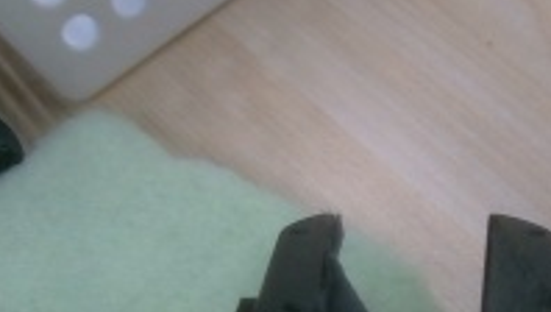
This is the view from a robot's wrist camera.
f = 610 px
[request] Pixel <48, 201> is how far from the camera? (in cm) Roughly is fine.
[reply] 15 centimeters
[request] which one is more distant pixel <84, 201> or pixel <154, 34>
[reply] Pixel <154, 34>
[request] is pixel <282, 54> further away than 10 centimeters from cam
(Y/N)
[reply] Y
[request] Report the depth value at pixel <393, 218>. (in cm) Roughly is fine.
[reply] 14 centimeters
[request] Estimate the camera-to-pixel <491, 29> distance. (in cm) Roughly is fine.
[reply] 16 centimeters
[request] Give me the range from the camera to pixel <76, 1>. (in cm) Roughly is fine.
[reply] 16 centimeters
